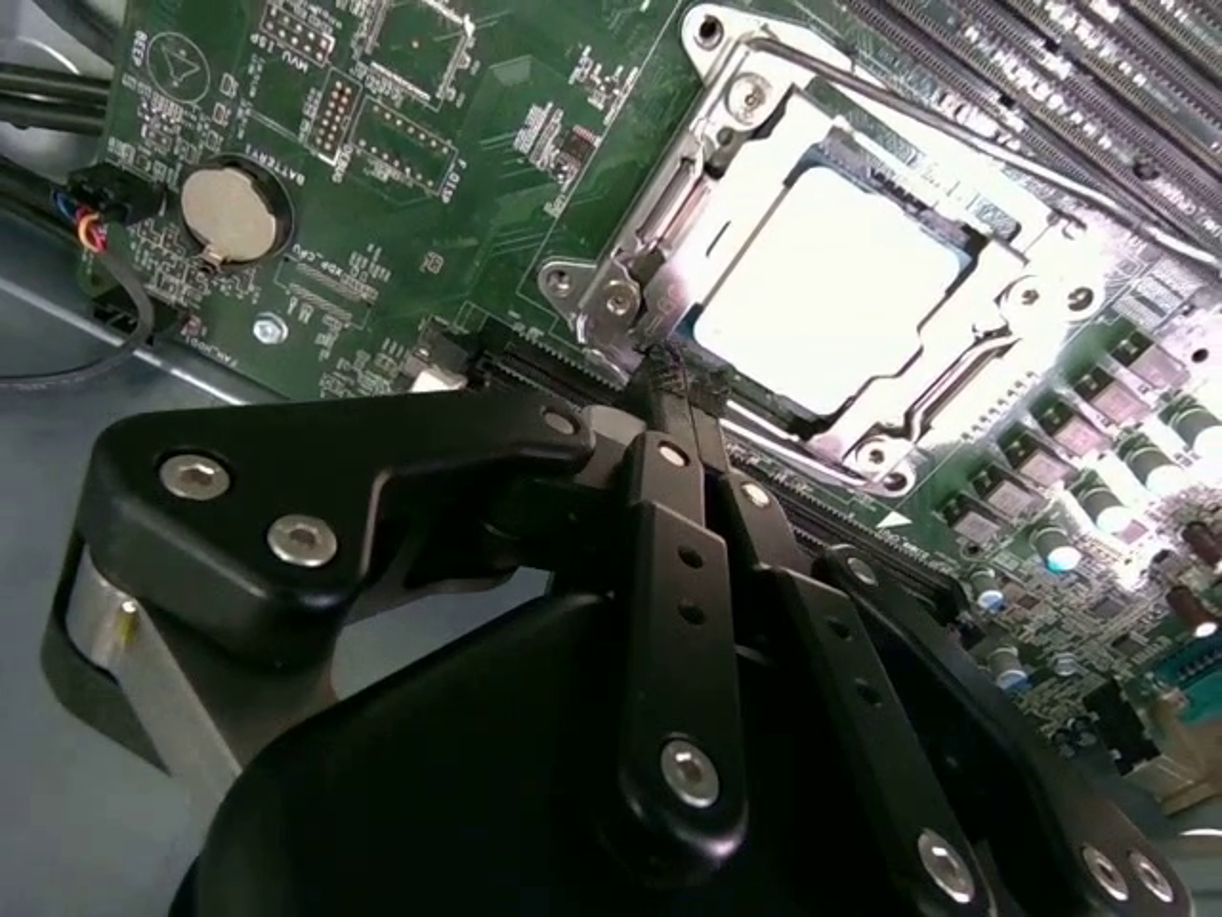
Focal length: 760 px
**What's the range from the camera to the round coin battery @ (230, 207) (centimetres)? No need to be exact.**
around 16 cm

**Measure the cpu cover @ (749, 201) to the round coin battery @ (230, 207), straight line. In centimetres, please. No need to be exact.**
around 11 cm

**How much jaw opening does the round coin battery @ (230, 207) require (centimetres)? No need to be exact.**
around 2 cm

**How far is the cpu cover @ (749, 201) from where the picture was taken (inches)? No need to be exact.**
around 6 in

